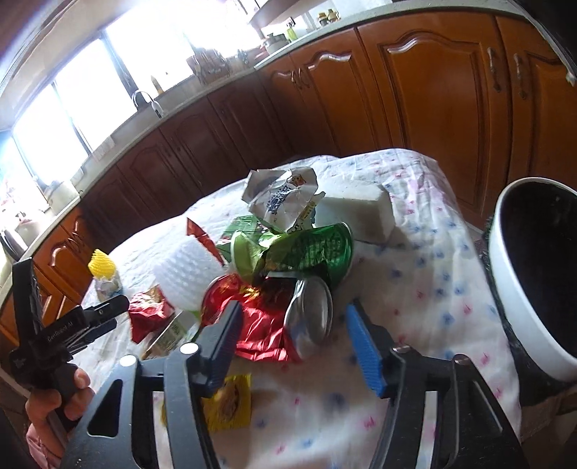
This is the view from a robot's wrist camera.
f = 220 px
**How far is the tabletop at [433, 289] from where the picture was taken?
[a] 29 centimeters
[b] 13 centimeters**
b

**How far does the camera sit from the crumpled white wrapper at [281, 197]?
[a] 14 centimeters
[b] 35 centimeters
[c] 22 centimeters
[d] 54 centimeters**
a

**whats closer to the camera the white foam block at [357, 211] or the yellow sachet at [229, 400]
[a] the yellow sachet
[b] the white foam block**
a

**What's the camera-distance offset of the red snack bag at [148, 316] beyond the crushed green can at [307, 253]?
[a] 12 centimeters
[b] 5 centimeters**
b

**ok so the surface at [256, 134] and the surface at [134, 282], which one is further away from the camera in this shot
[a] the surface at [134, 282]
[b] the surface at [256, 134]**
b

**Distance of the crushed red can at [274, 321] from the lens?
[a] 39 centimeters
[b] 14 centimeters
[c] 23 centimeters**
b

**Tell me whether the surface at [382, 117] is closer to the camera than the surface at [279, 407].
[a] No
[b] Yes**
a

